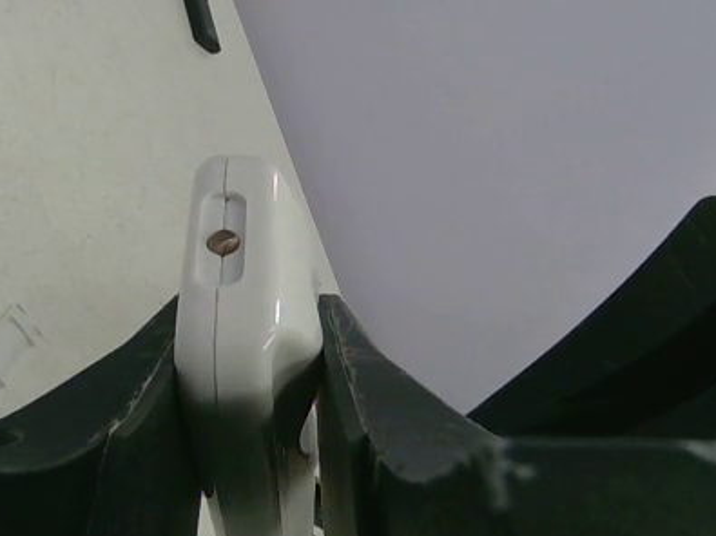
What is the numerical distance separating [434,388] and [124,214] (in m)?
0.493

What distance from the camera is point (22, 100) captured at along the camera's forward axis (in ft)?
1.263

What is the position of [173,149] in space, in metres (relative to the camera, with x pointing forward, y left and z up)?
(0.552, 0.147, 0.094)

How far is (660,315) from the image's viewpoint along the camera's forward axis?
0.550ft

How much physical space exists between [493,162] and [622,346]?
0.672 m

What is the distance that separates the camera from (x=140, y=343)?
0.355 feet

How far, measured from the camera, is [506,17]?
0.813m

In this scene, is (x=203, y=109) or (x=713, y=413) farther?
(x=203, y=109)

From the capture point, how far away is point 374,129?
2.799ft

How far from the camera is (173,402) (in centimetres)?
9.9

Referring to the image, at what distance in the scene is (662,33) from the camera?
776mm

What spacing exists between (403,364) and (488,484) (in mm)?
827

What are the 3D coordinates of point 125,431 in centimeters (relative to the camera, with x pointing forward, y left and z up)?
(7.5, 2.5, -1.7)

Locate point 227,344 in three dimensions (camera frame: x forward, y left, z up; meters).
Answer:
(0.098, 0.018, -0.011)

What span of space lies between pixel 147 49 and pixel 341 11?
35.3cm

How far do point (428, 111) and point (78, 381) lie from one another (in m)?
0.779

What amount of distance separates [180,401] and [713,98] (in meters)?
0.797

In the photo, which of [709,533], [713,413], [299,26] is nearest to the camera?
[709,533]

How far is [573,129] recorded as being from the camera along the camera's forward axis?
801 mm

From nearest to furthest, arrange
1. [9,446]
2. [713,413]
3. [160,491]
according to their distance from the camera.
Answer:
1. [9,446]
2. [160,491]
3. [713,413]

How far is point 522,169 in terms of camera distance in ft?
2.672

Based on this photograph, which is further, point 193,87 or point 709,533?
point 193,87

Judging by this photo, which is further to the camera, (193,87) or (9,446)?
(193,87)
